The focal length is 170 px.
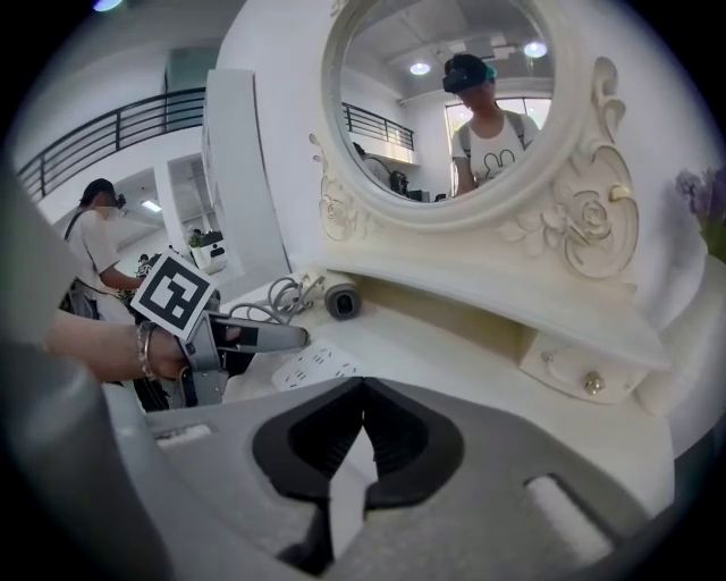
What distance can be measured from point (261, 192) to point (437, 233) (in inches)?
35.70

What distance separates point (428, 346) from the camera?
0.775 ft

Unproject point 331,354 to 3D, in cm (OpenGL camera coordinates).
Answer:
(-4.3, -8.3, -21.0)

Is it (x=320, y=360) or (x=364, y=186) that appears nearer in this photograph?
(x=320, y=360)

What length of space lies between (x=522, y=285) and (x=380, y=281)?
300 mm

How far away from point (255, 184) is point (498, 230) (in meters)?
1.016

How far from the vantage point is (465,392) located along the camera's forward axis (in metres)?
0.164

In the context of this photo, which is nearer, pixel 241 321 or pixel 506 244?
pixel 241 321

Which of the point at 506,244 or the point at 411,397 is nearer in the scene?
the point at 411,397

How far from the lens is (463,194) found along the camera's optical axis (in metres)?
0.224

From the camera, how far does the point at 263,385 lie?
19.7cm

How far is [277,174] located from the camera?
63.7cm

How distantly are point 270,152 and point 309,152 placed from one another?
1.335 ft

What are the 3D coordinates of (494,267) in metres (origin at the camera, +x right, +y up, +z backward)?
(0.209, 0.037, -0.237)

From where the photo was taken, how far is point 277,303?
1.067 ft

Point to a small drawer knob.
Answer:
(587,384)

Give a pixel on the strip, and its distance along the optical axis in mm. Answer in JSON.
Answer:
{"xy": [312, 364], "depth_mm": 197}

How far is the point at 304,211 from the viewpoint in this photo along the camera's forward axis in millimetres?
581

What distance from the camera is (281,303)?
0.333 metres
